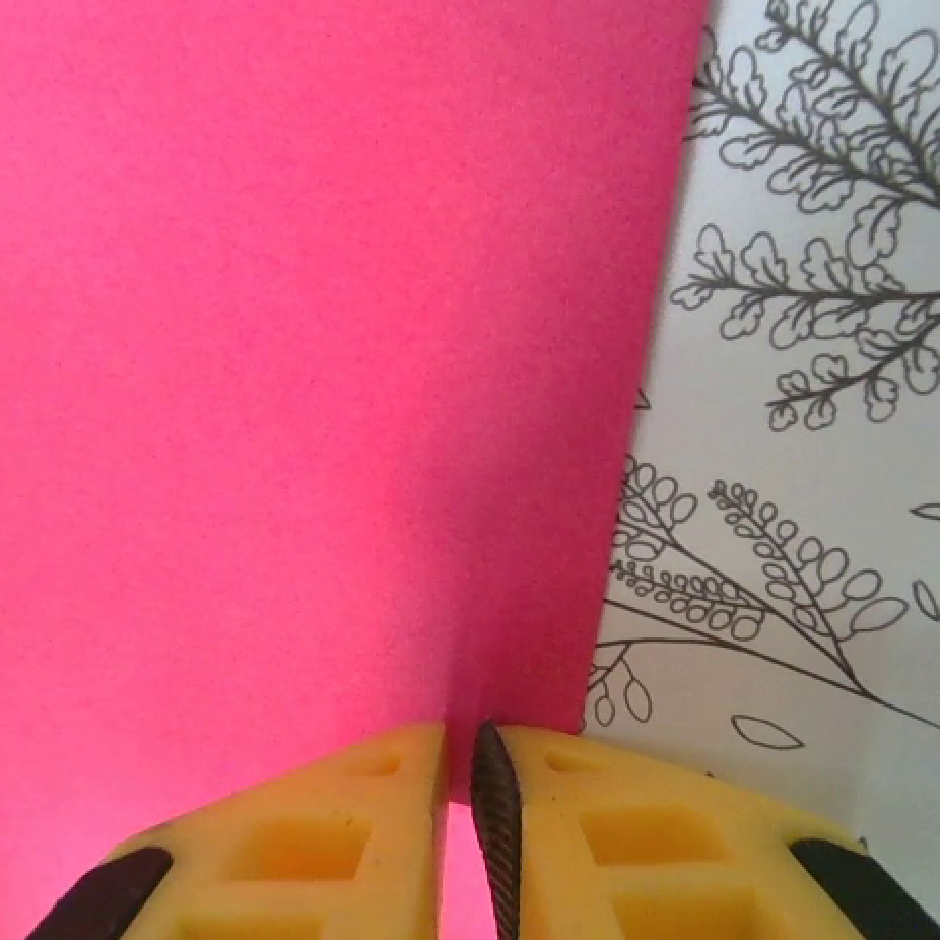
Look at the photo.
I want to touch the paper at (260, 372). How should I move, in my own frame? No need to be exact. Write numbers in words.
left by two centimetres; up by four centimetres; forward by one centimetre
